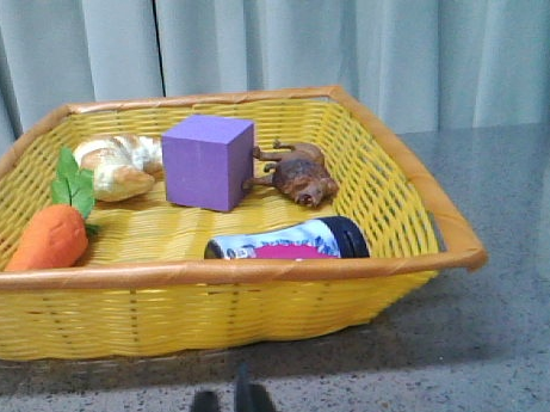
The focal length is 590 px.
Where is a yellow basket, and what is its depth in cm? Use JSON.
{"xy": [143, 295], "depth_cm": 25.4}
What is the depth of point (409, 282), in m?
0.260
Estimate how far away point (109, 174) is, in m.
0.487
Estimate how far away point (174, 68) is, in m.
0.717
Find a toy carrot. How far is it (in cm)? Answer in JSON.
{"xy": [53, 239], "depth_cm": 37.7}
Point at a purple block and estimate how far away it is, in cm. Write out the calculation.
Pixel: (206, 148)
Opposite edges: (164, 161), (252, 164)
Apparent span = √((252 − 164)² + (164 − 161)²) = 88 px
Physical span ≈ 7.5 cm
Distance from the camera = focal length × physical span ÷ apparent span = 590 × 7.5 ÷ 88 = 50.3 cm
